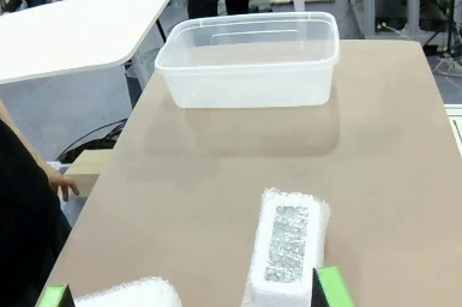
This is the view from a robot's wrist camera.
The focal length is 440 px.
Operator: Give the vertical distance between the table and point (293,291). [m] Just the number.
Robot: 0.053
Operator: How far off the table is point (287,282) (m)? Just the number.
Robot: 0.053
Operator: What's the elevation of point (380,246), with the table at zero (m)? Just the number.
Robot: 0.000
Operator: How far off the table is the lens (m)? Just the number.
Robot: 0.462
